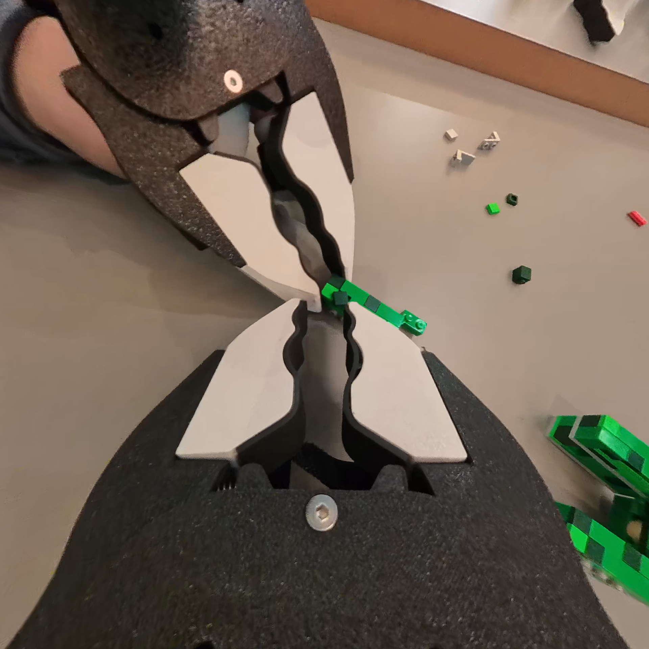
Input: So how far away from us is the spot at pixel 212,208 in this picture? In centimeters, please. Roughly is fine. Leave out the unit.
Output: 10
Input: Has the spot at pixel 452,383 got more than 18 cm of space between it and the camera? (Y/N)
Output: N
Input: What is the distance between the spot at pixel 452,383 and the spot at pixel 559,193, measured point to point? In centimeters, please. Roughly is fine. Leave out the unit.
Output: 26
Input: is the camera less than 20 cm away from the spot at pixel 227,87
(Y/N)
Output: Y
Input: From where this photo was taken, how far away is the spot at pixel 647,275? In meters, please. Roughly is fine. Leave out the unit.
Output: 0.23
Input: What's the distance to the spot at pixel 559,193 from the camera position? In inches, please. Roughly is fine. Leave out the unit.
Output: 9
